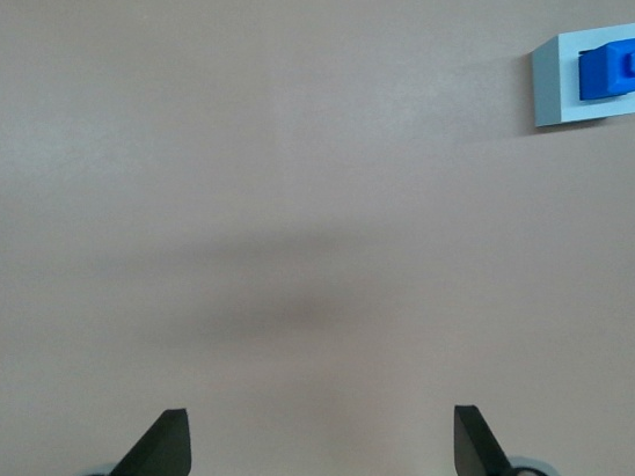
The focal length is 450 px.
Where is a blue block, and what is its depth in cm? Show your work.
Position in the image: (620, 67)
Opposite edges: (614, 41), (623, 94)
Size in the image = sqrt((623 - 614)^2 + (94 - 41)^2) = 54 px
Actual size ≈ 5.1 cm
Distance from the camera = focal length * actual size / size in the image = 450 * 5.1 / 54 = 42.5 cm
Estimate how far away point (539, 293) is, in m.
0.60
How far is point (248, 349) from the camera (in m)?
0.63
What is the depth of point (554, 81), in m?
0.49
